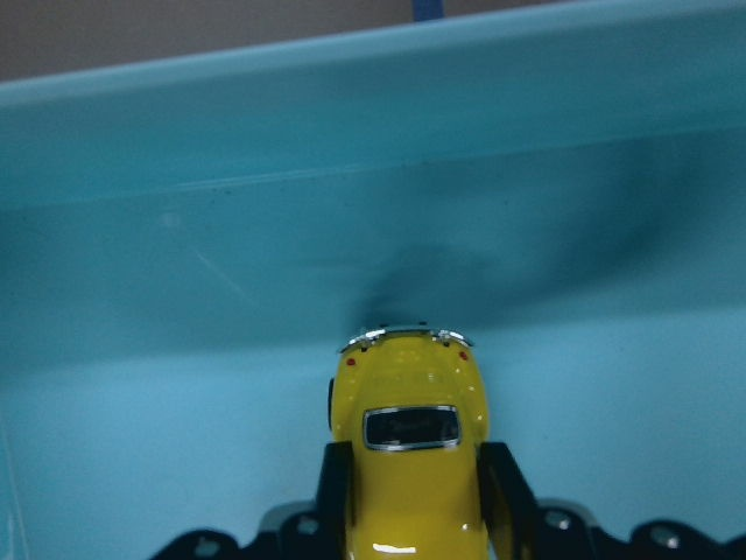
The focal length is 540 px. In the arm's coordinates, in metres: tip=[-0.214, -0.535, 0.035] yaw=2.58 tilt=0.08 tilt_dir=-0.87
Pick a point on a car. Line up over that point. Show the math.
Car: pixel (408, 401)
Where the gripper would land: (416, 479)
Error right in the picture ~ -0.002 m
Error up in the picture ~ 0.026 m
Picture right, in the arm's axes = (cos(yaw), sin(yaw)) = (cos(2.58), sin(2.58)) = (-0.846, 0.533)
Picture up, in the arm's axes = (-sin(yaw), cos(yaw)) = (-0.533, -0.846)
Move = error right * picture right + error up * picture up = -0.002 * (-0.846, 0.533) + 0.026 * (-0.533, -0.846) = (-0.012, -0.023) m
New position = tip + move = (-0.214, -0.535) + (-0.012, -0.023) = (-0.226, -0.558) m
Length of the move = sqrt((-0.012)**2 + (-0.023)**2) = 0.026 m
Lined up to begin with (within 0.02 m)? 0.026 >= 0.02, so no
